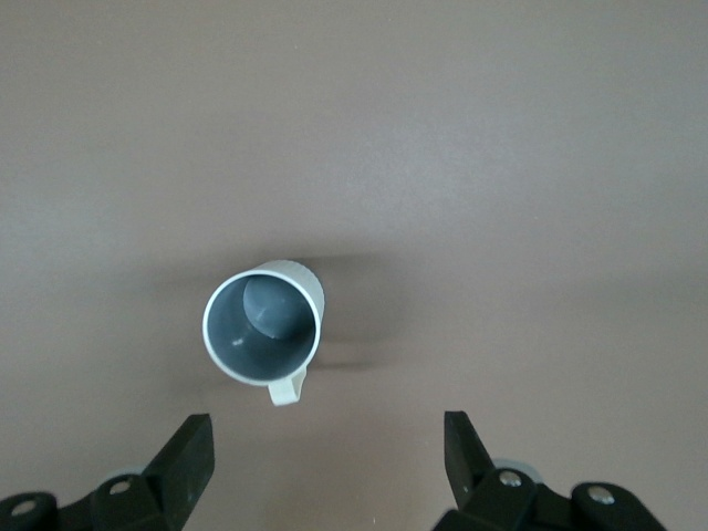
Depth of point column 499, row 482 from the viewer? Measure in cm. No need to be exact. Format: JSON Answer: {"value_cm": 10}
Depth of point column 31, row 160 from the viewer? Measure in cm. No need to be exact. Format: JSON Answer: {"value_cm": 38}
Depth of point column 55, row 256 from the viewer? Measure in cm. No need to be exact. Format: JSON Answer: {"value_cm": 39}
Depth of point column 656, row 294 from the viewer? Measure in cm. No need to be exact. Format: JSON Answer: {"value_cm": 39}
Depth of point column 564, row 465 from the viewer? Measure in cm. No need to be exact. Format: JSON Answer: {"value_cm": 41}
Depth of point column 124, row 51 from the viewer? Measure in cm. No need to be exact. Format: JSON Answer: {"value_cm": 36}
